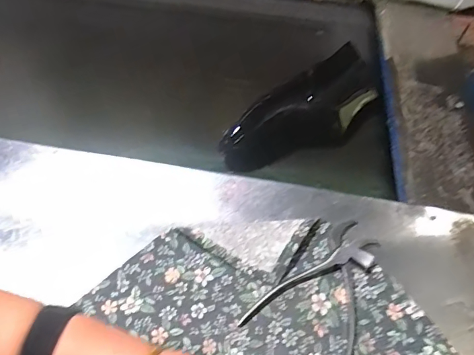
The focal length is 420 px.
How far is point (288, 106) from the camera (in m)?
0.558
